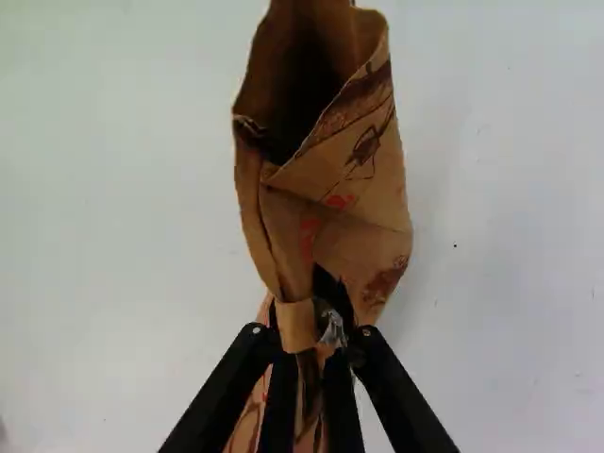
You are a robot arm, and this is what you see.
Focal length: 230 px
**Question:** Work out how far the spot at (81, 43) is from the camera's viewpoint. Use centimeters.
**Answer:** That's 62.8cm.

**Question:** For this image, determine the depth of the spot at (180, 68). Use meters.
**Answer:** The spot at (180, 68) sits about 0.540m away.

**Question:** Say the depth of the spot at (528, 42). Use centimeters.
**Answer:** The spot at (528, 42) sits about 35.7cm away.

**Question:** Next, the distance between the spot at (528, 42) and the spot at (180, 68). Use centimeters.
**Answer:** The distance is about 70.4cm.

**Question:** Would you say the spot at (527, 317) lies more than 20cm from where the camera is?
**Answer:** Yes

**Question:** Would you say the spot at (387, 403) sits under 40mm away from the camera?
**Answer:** No

